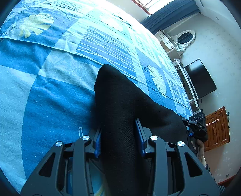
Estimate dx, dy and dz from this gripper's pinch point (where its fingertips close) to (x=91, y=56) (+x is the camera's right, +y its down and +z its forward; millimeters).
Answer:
(-50, -106, 16)

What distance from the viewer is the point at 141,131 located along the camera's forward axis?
0.279ft

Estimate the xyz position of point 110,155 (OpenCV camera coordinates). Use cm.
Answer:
(-0.9, 5.4, 7.5)

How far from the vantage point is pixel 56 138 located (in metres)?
0.07

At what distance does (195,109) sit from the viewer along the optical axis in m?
1.42

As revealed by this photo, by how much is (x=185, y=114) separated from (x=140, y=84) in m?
0.46

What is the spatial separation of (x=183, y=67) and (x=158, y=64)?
1.97 m

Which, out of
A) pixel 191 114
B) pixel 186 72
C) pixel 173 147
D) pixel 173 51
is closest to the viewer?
pixel 173 147

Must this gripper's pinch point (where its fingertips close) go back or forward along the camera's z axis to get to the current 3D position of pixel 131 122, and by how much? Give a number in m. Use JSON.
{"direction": "back", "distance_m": 0.037}

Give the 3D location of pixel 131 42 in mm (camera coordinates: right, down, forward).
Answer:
(44, -215, 318)

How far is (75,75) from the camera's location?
0.11m

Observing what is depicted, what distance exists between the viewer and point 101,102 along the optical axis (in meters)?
0.10

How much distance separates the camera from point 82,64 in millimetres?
128

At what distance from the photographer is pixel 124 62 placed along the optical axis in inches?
8.29

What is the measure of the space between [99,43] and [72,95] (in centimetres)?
14.2

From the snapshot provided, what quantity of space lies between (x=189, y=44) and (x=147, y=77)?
2.87 meters

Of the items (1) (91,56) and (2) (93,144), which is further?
(1) (91,56)

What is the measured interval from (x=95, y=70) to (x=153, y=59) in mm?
374

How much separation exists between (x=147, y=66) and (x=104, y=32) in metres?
0.18

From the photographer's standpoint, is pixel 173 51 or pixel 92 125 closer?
pixel 92 125

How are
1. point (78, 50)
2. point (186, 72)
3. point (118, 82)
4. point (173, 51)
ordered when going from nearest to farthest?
1. point (118, 82)
2. point (78, 50)
3. point (186, 72)
4. point (173, 51)

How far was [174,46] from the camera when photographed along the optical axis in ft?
6.77

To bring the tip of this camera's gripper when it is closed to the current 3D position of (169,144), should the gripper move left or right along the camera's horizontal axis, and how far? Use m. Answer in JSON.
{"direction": "right", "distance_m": 0.046}

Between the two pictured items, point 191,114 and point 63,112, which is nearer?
point 63,112

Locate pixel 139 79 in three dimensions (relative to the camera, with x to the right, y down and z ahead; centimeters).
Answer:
(4.8, -4.2, 21.9)

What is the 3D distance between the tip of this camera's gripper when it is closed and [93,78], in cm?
7.3

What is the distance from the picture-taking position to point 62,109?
8.6 cm
